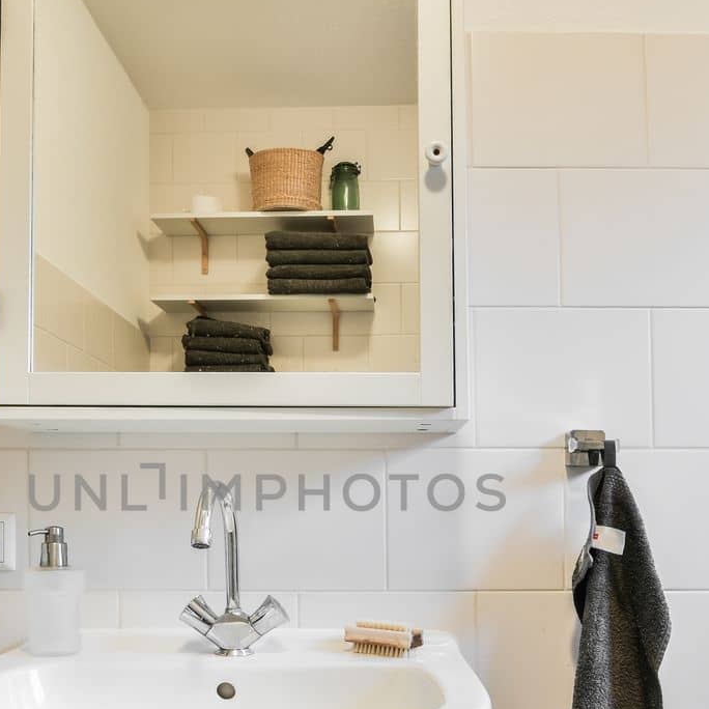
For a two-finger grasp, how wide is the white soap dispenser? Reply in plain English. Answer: The white soap dispenser is roughly 0.07 m across.
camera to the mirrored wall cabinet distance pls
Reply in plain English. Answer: Measured from the camera, the mirrored wall cabinet is 1.38 m away.
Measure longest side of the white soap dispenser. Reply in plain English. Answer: From one end to the other, the white soap dispenser is roughly 0.17 m.
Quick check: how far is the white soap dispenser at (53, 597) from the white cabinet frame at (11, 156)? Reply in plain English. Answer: A string stretched from the white soap dispenser at (53, 597) to the white cabinet frame at (11, 156) would measure 0.57 m.
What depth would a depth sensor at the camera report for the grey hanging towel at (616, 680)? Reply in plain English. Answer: Relative to the camera, the grey hanging towel at (616, 680) sits at a depth of 1.48 m.
